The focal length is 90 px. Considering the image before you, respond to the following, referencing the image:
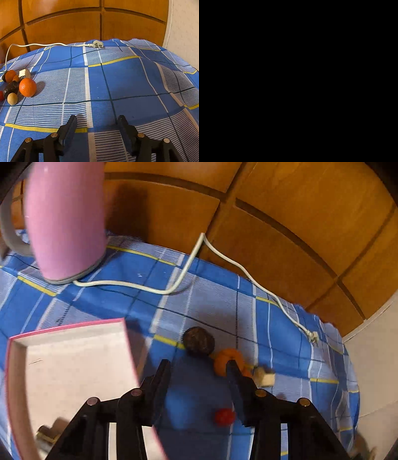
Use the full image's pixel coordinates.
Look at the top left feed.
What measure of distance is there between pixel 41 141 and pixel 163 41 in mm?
689

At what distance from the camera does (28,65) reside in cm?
25.5

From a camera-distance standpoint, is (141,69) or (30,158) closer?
(30,158)

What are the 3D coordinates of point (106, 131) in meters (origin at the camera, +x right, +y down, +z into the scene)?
(0.009, 0.064, 0.104)

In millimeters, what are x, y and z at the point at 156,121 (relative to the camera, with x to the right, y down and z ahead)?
(88, 58, 113)

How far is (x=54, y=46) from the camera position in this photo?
0.319 meters

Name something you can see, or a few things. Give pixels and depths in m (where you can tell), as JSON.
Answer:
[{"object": "dark avocado", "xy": [11, 88]}, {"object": "beige ball", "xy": [12, 98]}, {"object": "plug", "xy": [97, 45], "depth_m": 0.304}, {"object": "red fruit", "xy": [0, 95]}]

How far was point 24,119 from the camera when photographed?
108 millimetres

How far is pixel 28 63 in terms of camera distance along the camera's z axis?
0.265 meters

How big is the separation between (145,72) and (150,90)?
48mm

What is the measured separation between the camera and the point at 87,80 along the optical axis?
18.3cm

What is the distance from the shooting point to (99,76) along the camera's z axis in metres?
0.193

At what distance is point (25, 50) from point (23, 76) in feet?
1.052

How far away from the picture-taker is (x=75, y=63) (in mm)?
241

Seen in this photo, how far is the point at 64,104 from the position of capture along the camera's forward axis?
0.450ft

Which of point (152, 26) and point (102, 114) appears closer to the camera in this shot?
point (102, 114)

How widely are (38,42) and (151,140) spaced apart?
524 mm

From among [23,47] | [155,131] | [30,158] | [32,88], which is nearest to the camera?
[30,158]
